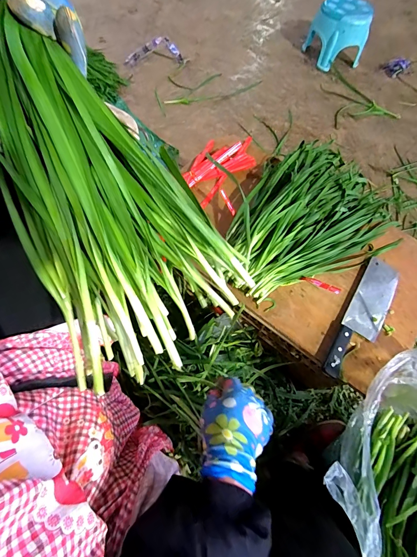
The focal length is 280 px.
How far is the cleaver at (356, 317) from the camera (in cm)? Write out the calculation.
Edge pixels: (388, 265), (336, 378)
Real size ≈ 23.5 cm
Size in the image = √((388 − 336)² + (378 − 265)²) = 124 px
Depth = focal length × real size ÷ size in the image = 280 × 23.5 ÷ 124 = 53.1 cm
